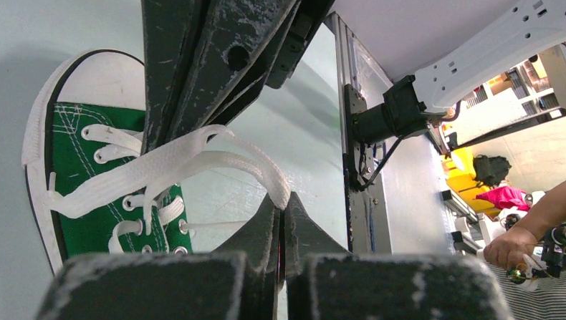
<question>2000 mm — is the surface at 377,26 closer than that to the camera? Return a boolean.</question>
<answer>True</answer>
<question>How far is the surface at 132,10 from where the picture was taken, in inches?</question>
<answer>About 11.6 in.</answer>
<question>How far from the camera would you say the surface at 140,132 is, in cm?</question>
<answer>About 20.4 cm.</answer>
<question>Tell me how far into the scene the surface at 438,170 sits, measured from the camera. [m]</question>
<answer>About 0.935 m.</answer>
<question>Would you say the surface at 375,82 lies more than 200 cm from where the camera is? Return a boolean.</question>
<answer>False</answer>
